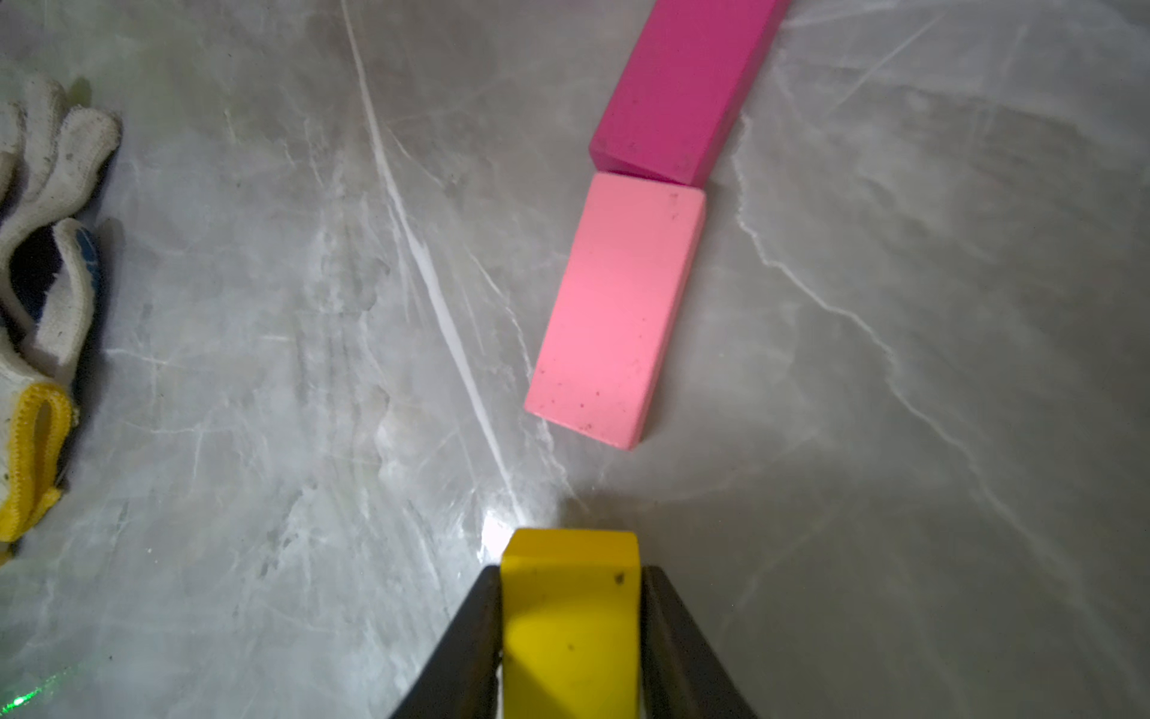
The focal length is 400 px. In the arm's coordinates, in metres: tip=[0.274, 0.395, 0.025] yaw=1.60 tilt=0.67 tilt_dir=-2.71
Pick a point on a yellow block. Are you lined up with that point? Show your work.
Yellow block: at (571, 622)
Where the gripper would land if lowered straight down: (574, 589)
Error right in the image ≈ 0.003 m
Error up in the image ≈ -0.003 m
Image right, in the arm's axes = (cos(yaw), sin(yaw)) = (cos(1.60), sin(1.60)) = (-0.029, 1.000)
Image up, in the arm's axes = (-sin(yaw), cos(yaw)) = (-1.000, -0.029)
Move = error right × image right + error up × image up = 0.003 × (-0.029, 1.000) + (-0.003) × (-1.000, -0.029) = (0.003, 0.003) m
Goal = tip + move = (0.274, 0.395) + (0.003, 0.003) = (0.277, 0.398) m
Length of the move = √(0.003² + 0.003²) = 0.004 m
Lined up (within 0.02 m)? 0.004 < 0.02, so yes
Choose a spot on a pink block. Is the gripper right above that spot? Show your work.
Pink block: at (617, 310)
Where the gripper would land if lowered straight down: (574, 589)
Error right in the image ≈ 0.012 m
Error up in the image ≈ 0.061 m
Image right, in the arm's axes = (cos(yaw), sin(yaw)) = (cos(1.60), sin(1.60)) = (-0.029, 1.000)
Image up, in the arm's axes = (-sin(yaw), cos(yaw)) = (-1.000, -0.029)
Move = error right × image right + error up × image up = 0.012 × (-0.029, 1.000) + 0.061 × (-1.000, -0.029) = (-0.061, 0.010) m
Goal = tip + move = (0.274, 0.395) + (-0.061, 0.010) = (0.213, 0.405) m
Length of the move = √((-0.061)² + 0.010²) = 0.062 m
Lined up (within 0.02 m)? 0.062 ≥ 0.02, so no
